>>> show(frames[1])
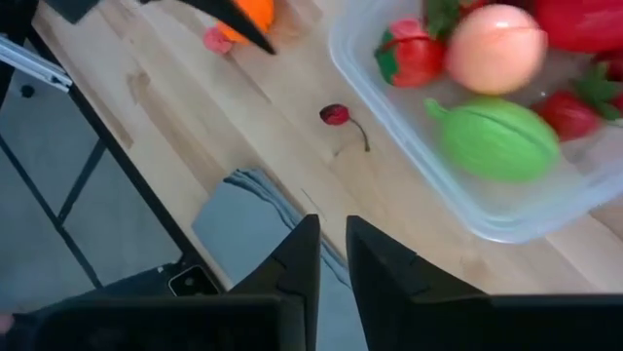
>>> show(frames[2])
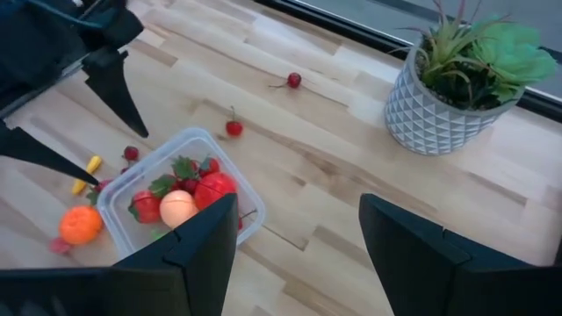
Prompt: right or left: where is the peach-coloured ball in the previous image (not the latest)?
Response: right

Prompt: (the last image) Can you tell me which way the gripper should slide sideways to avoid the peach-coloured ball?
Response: right

